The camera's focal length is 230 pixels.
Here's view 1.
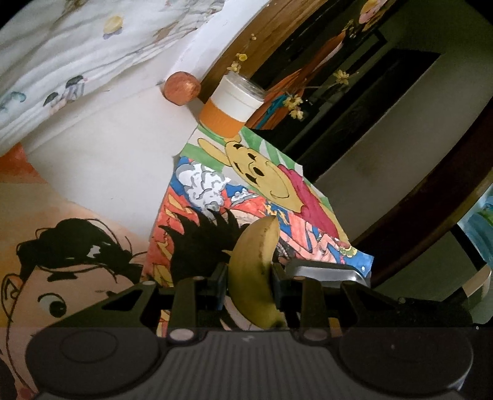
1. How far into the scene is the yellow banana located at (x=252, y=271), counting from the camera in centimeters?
Around 14.4 centimetres
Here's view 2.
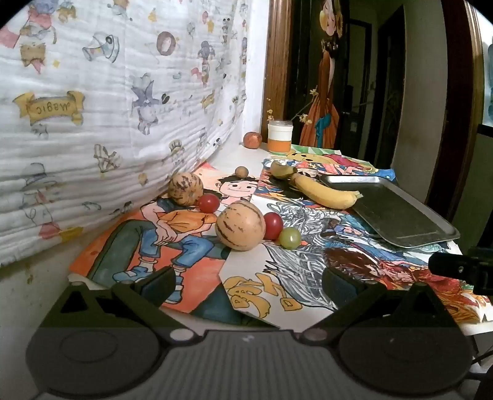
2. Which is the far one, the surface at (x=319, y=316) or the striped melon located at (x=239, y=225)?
The striped melon located at (x=239, y=225)
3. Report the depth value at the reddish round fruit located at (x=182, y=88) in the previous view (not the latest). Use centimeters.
Around 33.4 centimetres
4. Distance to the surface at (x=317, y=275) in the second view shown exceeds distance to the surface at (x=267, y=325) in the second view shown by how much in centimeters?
Around 5.2 centimetres
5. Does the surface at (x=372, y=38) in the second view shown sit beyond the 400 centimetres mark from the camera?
No
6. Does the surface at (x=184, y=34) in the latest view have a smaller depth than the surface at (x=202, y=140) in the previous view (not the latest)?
Yes
